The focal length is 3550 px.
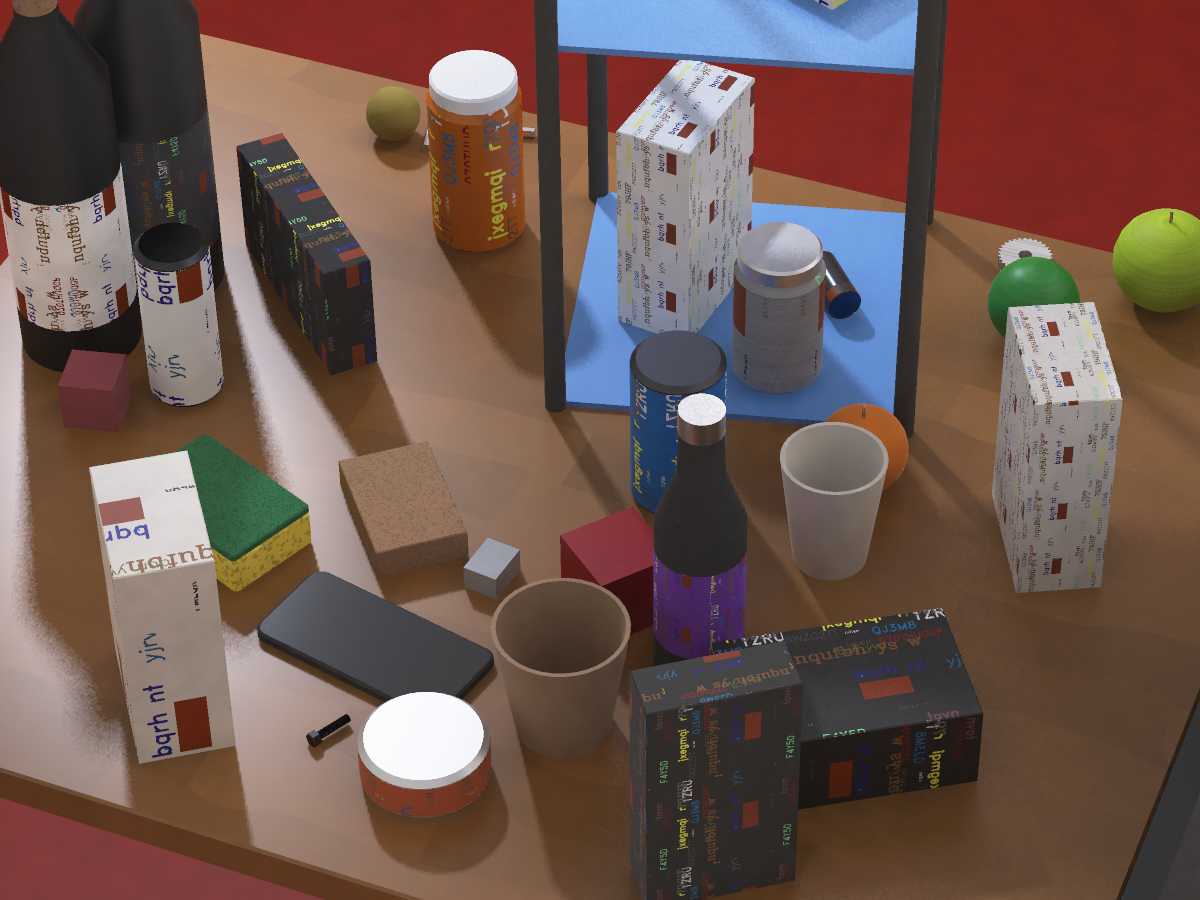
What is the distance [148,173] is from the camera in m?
2.556

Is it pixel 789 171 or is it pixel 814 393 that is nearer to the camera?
pixel 814 393

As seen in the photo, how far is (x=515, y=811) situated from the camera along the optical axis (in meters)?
2.269

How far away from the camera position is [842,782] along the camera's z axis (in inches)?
88.87

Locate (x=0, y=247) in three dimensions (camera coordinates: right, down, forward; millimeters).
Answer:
(-704, -238, 4171)

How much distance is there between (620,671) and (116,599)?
0.324 m

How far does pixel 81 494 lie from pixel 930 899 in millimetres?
683

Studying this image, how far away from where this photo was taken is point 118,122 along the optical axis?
2.528 meters

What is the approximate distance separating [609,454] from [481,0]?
82.69 inches

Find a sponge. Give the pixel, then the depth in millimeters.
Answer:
[245, 514], 2425 millimeters

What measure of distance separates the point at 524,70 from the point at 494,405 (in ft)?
6.273

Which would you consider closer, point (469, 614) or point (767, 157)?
point (469, 614)

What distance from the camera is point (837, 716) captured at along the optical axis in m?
2.239

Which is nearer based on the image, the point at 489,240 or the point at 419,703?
the point at 419,703

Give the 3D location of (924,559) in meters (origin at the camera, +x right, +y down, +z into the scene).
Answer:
(0.222, 0.075, 2.436)

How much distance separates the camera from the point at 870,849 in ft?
7.355

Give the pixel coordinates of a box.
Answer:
[1056,446]

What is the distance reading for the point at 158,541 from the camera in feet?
7.262

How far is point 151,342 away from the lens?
99.39 inches
